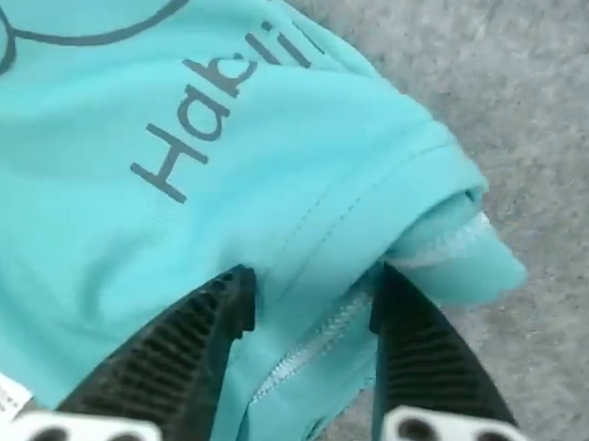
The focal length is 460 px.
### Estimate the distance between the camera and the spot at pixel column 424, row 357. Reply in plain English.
Looks like 3.8 inches.

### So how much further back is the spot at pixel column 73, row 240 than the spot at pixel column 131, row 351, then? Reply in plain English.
It's 2.1 inches deeper.

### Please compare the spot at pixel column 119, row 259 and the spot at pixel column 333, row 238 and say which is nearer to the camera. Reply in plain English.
It's the spot at pixel column 333, row 238.

